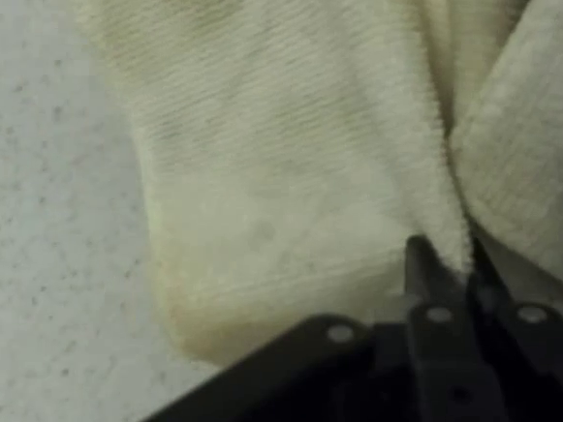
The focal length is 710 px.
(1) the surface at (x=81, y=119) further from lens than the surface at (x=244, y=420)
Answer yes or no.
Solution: Yes
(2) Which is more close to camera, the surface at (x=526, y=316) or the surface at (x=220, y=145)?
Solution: The surface at (x=526, y=316) is closest.
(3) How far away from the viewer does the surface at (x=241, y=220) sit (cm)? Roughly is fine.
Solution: 19 centimetres.
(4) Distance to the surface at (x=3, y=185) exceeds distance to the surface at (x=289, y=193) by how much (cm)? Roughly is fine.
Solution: The surface at (x=3, y=185) is 3 centimetres farther back.
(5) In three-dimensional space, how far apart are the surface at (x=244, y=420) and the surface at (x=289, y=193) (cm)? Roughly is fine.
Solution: Around 9 centimetres, point to point.
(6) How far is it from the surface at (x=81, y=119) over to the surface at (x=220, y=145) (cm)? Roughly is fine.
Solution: Best guess: 5 centimetres.
